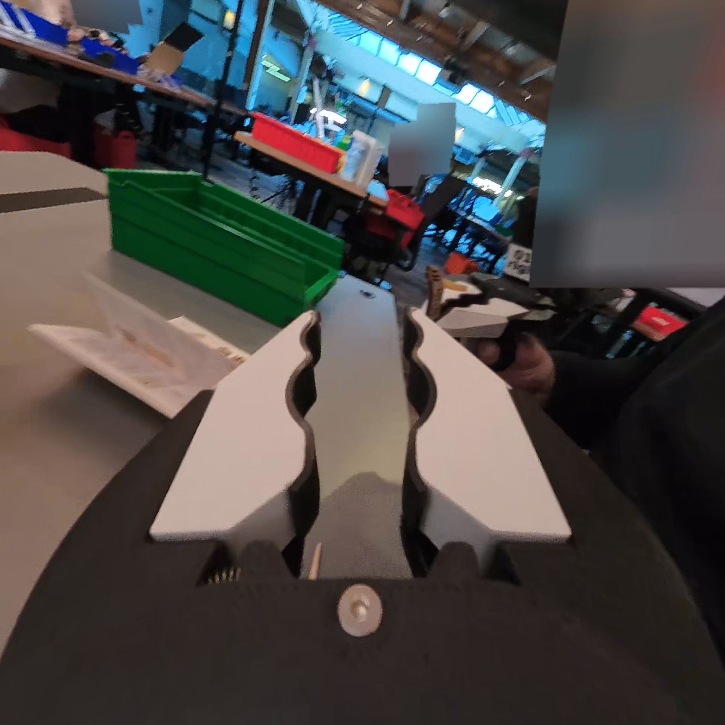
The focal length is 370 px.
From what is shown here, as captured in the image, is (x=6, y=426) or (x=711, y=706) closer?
(x=711, y=706)

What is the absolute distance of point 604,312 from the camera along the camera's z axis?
158.5 cm

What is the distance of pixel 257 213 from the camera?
2.109ft

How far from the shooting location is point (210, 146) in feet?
11.631

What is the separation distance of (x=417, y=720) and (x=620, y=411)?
373 millimetres

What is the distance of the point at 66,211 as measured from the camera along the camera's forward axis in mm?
544

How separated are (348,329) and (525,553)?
1.800 ft

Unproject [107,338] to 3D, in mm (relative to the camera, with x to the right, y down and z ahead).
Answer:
(-229, -23, 332)

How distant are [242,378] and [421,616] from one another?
6.8cm

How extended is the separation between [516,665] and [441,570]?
0.047ft

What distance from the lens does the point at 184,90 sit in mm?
3398

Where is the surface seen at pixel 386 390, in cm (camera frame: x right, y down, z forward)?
(3.0, 3.5, 49.2)

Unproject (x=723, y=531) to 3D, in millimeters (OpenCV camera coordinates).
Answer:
(214, 99, 225)

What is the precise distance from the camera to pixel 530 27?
3.410 metres

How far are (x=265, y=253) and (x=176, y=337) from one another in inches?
7.88

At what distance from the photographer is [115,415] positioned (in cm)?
29.3

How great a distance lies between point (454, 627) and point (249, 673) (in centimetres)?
2.5

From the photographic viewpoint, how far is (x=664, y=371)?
0.320m

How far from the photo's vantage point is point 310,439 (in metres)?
0.080
